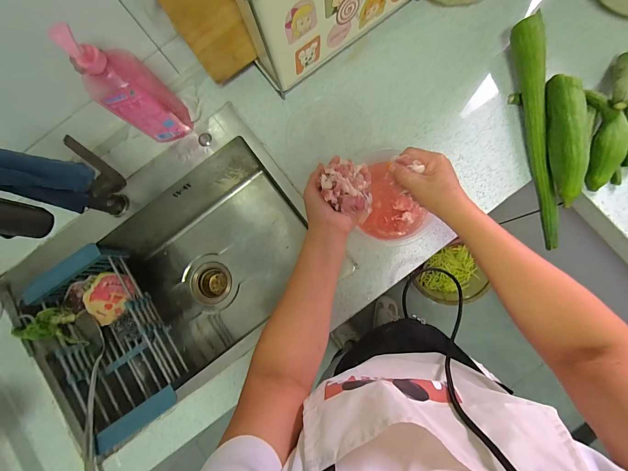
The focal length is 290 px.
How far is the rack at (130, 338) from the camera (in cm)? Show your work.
Endpoints: (55, 265), (155, 419)
Real size ~ 40.2 cm
Size in pixels = sqrt((155 - 55)**2 + (419 - 265)**2) = 184 px
Distance from the camera = focal length * real size / size in pixels = 290 * 40.2 / 184 = 63.4 cm
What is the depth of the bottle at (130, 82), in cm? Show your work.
Endpoints: (56, 23), (179, 139)
Real size ~ 29.8 cm
Size in pixels = sqrt((179 - 56)**2 + (139 - 23)**2) = 169 px
Distance from the camera = focal length * real size / size in pixels = 290 * 29.8 / 169 = 51.1 cm
